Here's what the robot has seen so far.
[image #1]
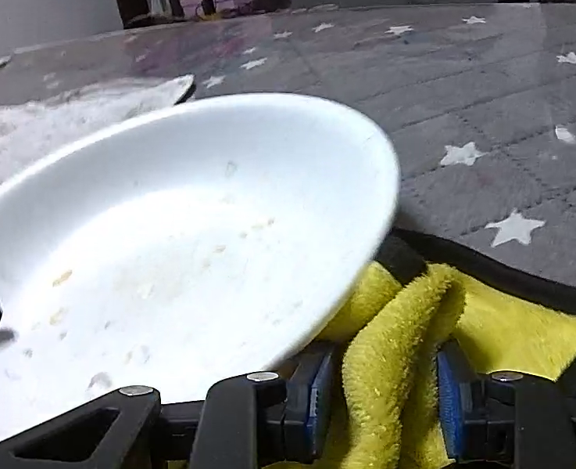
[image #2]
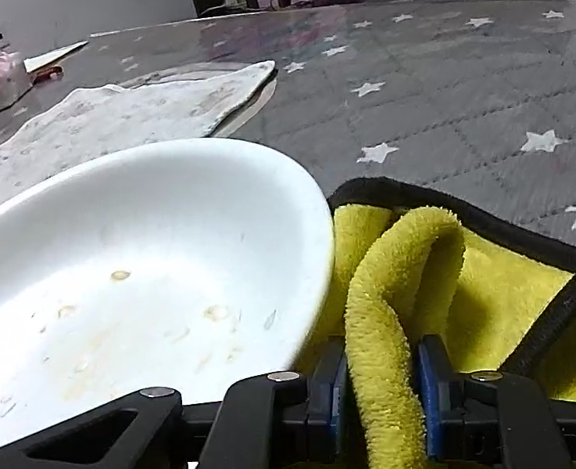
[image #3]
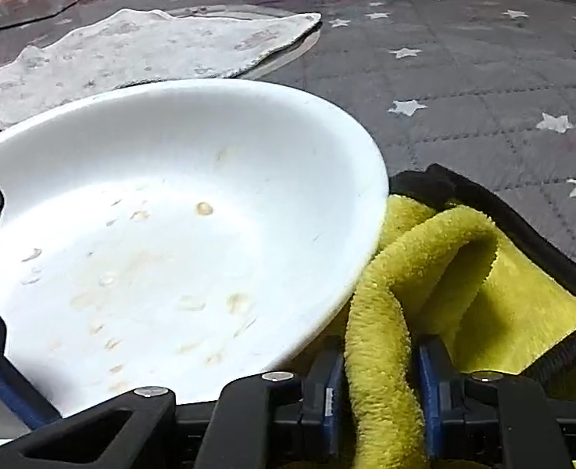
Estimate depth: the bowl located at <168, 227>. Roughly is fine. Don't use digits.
two hundred fifty-six millimetres

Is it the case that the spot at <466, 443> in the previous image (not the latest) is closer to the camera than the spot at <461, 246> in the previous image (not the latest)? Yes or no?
yes

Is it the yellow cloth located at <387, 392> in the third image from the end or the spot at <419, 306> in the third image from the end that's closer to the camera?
the yellow cloth located at <387, 392> in the third image from the end

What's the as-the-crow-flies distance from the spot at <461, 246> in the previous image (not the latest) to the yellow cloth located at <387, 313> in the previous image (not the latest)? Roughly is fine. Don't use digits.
thirty-one millimetres

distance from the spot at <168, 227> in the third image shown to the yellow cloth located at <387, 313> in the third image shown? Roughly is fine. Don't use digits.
one hundred fifty millimetres

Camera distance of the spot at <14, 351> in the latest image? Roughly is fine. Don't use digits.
two hundred five millimetres

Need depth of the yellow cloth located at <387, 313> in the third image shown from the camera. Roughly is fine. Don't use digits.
one hundred twenty-eight millimetres

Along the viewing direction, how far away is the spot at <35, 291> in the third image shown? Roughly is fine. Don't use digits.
two hundred thirty-three millimetres

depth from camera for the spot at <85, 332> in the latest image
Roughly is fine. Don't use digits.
two hundred nine millimetres

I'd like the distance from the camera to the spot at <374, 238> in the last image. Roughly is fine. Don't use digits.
one hundred fifty-one millimetres

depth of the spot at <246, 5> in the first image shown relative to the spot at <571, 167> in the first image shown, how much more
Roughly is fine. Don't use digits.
two thousand one hundred fifty-nine millimetres

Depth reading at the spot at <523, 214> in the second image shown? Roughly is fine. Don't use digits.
two hundred thirty millimetres

